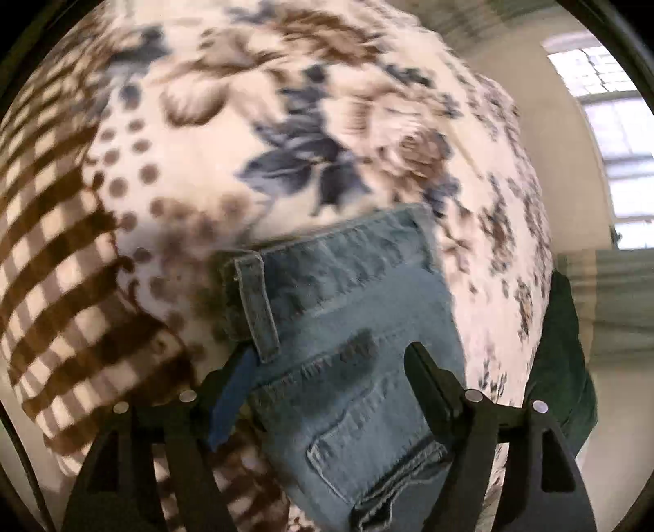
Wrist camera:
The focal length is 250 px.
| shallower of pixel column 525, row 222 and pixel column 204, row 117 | Pixel column 204, row 117. |
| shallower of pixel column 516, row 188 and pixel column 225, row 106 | Pixel column 225, row 106. |
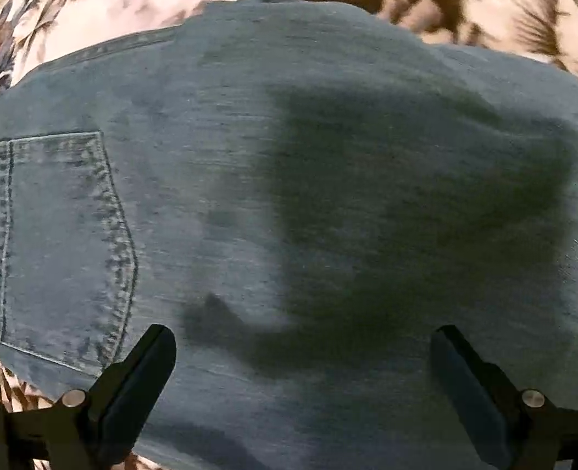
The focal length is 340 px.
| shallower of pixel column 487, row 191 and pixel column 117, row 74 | Pixel column 487, row 191. |
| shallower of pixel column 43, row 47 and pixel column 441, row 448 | Pixel column 441, row 448. |
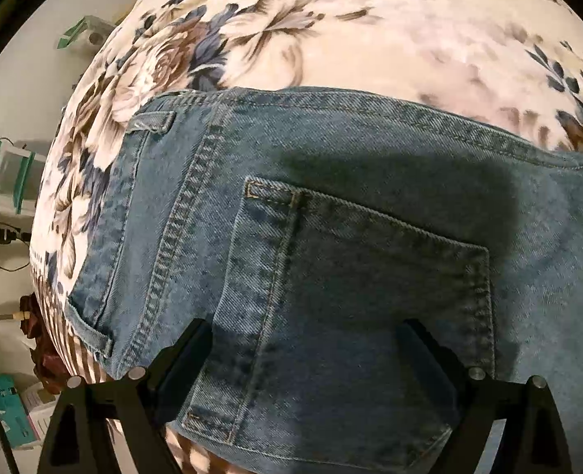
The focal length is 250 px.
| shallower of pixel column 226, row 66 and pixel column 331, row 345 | Pixel column 331, row 345. |
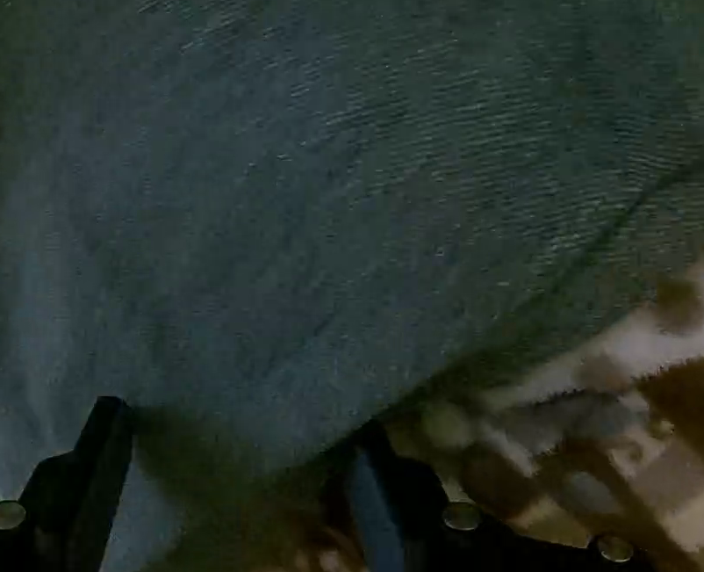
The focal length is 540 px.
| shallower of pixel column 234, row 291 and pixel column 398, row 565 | Pixel column 398, row 565. |
